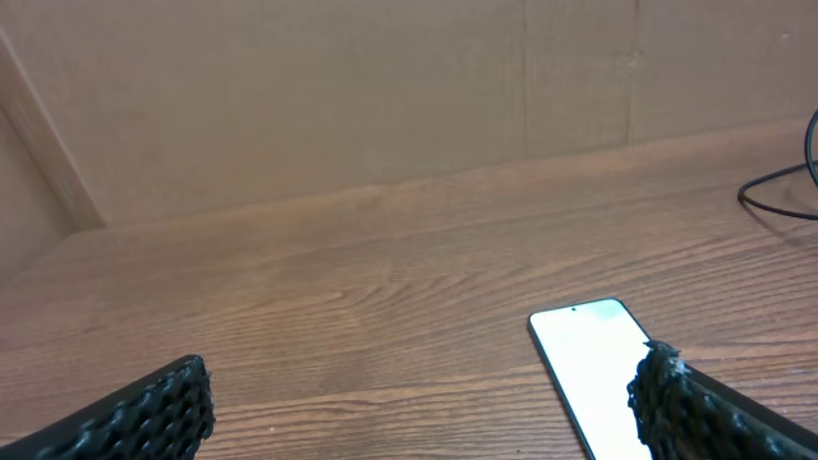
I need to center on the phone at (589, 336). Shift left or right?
right
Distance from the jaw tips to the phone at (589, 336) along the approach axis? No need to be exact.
17 centimeters
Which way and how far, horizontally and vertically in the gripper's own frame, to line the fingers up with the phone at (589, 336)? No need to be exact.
right: 13 centimeters, down: 13 centimeters
